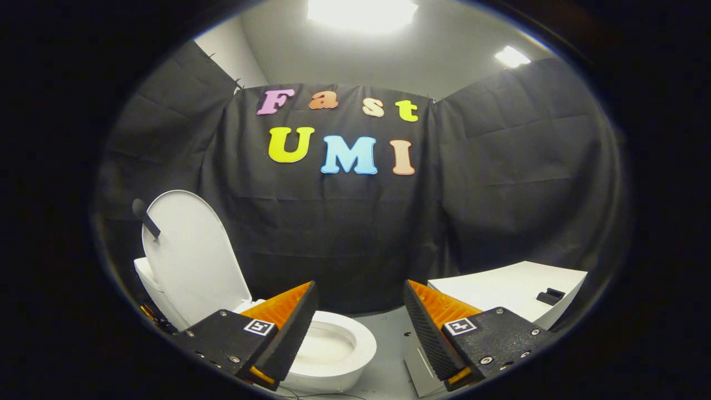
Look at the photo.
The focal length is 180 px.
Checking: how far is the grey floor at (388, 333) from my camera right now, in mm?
around 834 millimetres
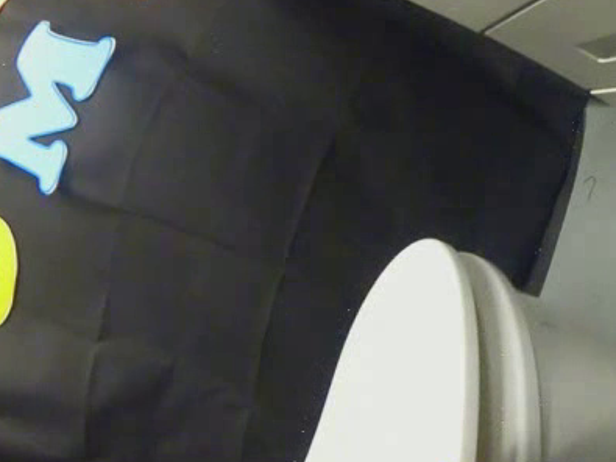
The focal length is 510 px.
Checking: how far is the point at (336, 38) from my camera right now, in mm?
around 1070 millimetres
